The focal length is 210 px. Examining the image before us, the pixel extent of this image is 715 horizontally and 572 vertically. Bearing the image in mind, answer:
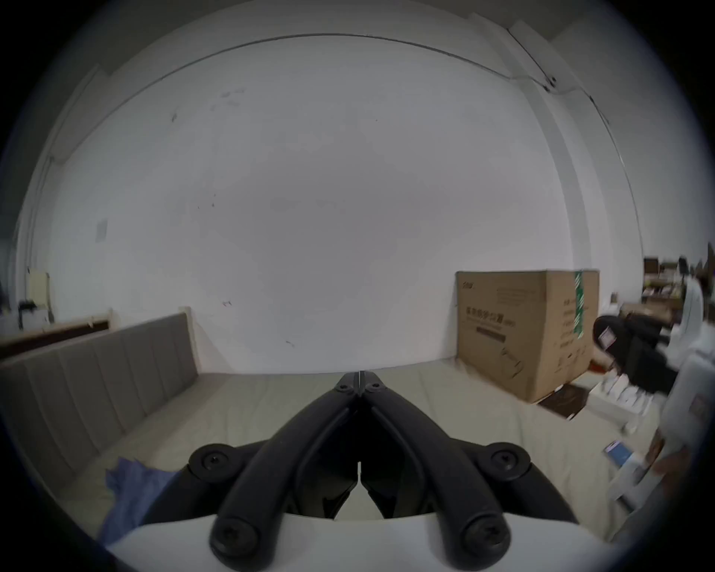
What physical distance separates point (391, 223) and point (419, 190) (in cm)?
26.4

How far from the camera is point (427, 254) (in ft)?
3.517

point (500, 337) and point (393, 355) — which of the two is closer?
point (500, 337)

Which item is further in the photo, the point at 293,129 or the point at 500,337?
the point at 293,129

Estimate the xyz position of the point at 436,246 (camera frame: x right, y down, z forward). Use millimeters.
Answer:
(422, -219, 1075)

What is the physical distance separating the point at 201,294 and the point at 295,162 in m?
0.897

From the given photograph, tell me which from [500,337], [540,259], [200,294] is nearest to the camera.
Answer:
[500,337]

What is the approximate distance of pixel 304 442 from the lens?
0.184 feet

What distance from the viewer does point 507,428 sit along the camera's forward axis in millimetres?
457

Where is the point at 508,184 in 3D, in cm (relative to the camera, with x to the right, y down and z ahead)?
(102.7, -70.1, 109.3)

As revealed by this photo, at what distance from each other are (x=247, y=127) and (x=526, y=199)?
1.935m

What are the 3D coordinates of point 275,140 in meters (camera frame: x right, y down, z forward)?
(-0.480, -0.858, 0.986)

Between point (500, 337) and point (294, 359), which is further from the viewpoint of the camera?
point (294, 359)

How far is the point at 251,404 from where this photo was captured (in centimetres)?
72.1

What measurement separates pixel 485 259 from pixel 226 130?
183.0cm

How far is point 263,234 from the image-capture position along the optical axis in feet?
3.290

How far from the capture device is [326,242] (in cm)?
102.9

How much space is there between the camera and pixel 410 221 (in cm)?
105.8

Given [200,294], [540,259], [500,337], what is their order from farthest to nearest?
[540,259] → [200,294] → [500,337]

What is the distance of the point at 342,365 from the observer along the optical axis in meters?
1.050

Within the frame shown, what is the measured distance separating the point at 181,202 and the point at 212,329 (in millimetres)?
814

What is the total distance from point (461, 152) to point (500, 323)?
3.444ft

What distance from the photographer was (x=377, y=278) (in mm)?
1054
